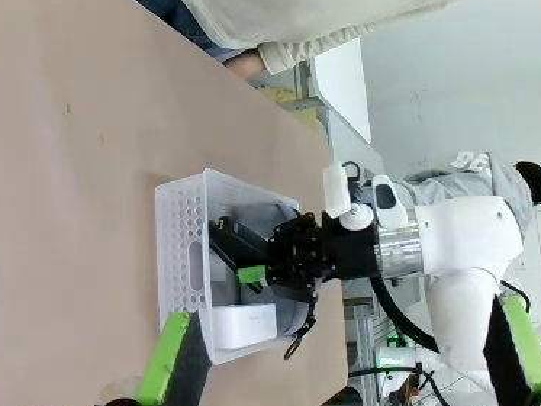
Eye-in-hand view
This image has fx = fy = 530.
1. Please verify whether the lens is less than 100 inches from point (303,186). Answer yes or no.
yes
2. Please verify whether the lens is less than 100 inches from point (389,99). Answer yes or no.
no
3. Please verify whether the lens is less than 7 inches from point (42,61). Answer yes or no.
no
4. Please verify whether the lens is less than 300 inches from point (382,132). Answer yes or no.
yes
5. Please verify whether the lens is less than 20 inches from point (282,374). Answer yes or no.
no
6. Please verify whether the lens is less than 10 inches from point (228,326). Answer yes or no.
no
